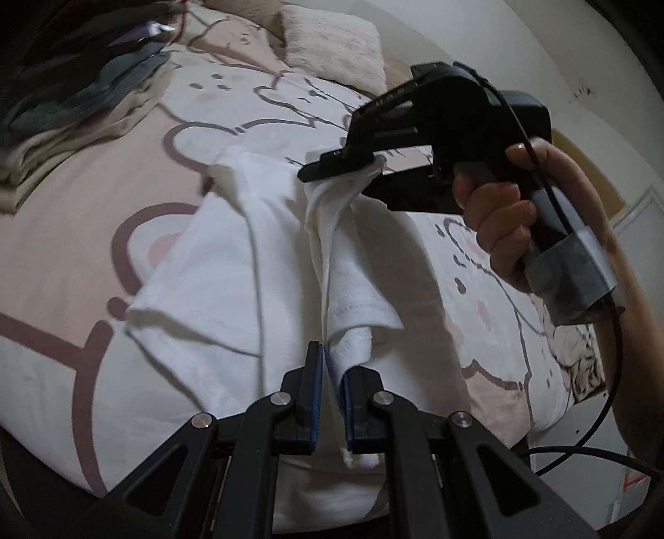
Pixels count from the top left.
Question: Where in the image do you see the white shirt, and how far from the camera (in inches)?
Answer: (216, 265), 5.3 in

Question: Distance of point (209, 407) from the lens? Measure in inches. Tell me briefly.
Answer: I'd estimate 3.8 in.

